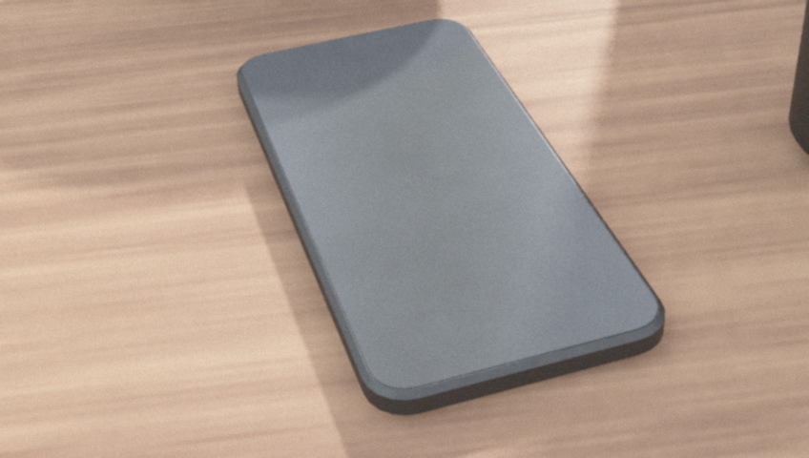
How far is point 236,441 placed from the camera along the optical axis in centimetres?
31.0

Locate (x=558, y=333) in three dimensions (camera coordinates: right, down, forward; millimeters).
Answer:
(36, 24, 320)

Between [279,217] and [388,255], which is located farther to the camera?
[279,217]

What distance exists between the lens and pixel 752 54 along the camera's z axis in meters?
0.42

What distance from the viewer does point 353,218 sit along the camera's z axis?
0.36 m

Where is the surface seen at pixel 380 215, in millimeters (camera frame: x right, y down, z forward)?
(-6, -4, 357)

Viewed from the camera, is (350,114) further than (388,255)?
Yes

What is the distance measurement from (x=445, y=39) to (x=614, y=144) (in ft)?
0.22

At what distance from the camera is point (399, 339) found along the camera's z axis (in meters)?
0.32

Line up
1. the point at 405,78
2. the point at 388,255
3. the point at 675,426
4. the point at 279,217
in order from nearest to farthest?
1. the point at 675,426
2. the point at 388,255
3. the point at 279,217
4. the point at 405,78

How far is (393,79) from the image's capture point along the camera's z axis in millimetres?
407

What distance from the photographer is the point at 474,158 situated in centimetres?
37.4

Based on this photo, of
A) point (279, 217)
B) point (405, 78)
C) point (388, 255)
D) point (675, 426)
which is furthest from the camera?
point (405, 78)

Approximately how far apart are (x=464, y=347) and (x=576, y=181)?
7.1 centimetres

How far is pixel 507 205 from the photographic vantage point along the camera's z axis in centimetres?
35.8

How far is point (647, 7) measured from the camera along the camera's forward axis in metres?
0.45

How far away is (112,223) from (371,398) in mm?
101

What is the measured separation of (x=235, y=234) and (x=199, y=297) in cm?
2.6

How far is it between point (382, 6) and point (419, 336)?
0.550 ft

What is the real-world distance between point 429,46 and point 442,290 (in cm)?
11.2

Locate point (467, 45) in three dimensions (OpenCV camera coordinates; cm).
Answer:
(1.9, -5.6, 42.0)

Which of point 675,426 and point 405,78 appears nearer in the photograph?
point 675,426

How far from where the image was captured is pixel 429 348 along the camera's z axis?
318 millimetres
